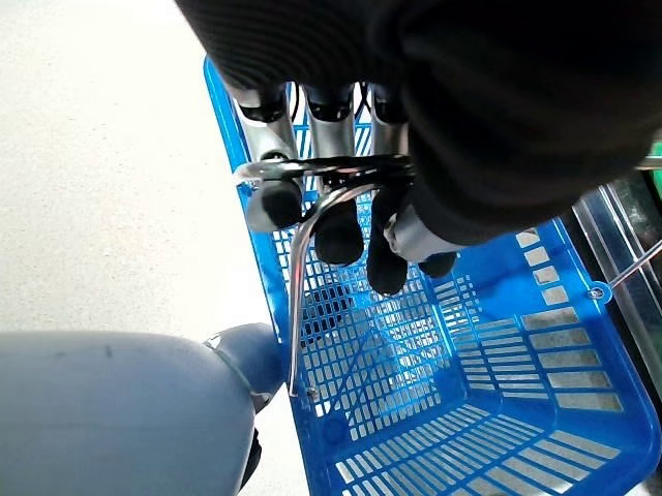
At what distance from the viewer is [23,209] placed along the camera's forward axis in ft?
1.379

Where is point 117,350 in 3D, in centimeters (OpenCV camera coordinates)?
(-8.2, 3.1, 12.1)

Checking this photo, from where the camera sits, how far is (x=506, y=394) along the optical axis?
0.389 metres

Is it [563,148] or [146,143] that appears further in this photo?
[146,143]

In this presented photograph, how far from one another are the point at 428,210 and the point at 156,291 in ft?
1.456

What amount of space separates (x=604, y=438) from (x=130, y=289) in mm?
546

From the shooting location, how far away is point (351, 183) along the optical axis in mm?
123

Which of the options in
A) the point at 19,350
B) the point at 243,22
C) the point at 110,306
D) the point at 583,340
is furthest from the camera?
the point at 110,306

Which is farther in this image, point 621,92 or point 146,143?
point 146,143

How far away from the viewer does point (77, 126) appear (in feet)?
1.498

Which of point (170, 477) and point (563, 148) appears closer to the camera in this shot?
point (563, 148)

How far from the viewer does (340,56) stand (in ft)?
0.233

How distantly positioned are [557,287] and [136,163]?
54.8cm

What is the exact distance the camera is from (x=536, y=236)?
327 millimetres

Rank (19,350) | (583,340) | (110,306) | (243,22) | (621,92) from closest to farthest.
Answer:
(621,92), (243,22), (19,350), (583,340), (110,306)

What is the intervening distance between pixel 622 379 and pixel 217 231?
48.3 centimetres

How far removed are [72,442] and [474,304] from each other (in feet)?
1.363

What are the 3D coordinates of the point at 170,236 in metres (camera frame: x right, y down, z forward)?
(-0.234, -0.042, 0.452)

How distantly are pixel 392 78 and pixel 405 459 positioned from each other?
0.345 meters

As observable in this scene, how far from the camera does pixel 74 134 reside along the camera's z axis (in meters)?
0.454

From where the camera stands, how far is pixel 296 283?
0.476ft

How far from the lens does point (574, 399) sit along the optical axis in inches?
12.53

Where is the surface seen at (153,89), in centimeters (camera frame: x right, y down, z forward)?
(-28.0, -26.9, 49.3)
